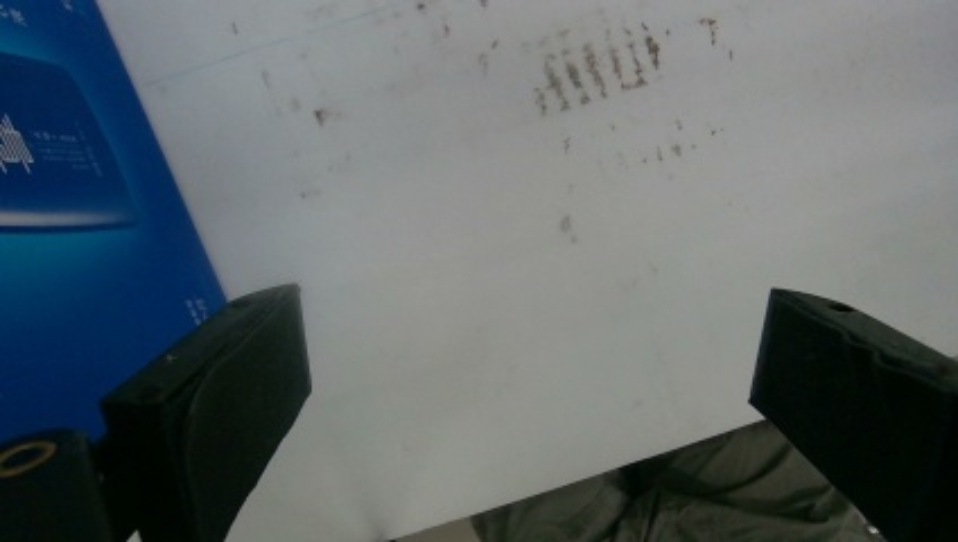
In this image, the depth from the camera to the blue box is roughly 7.5 inches.
